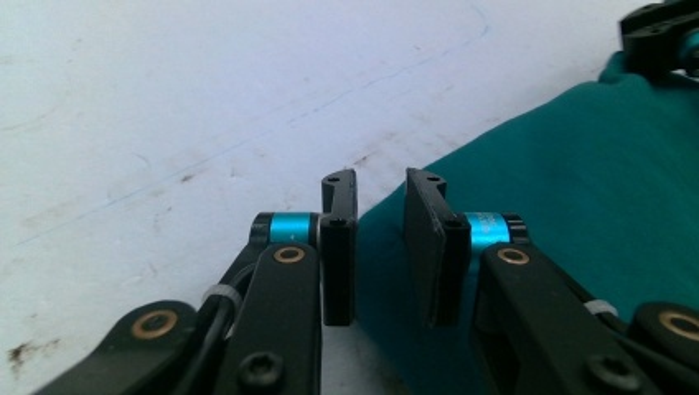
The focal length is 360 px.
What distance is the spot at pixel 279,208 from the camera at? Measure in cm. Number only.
14.5
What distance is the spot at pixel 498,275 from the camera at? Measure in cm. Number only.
6.7
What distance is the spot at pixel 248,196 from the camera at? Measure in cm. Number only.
14.6
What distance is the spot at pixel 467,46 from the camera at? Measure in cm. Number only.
22.9
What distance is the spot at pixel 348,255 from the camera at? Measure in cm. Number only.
8.2
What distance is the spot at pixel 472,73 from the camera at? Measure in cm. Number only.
21.2
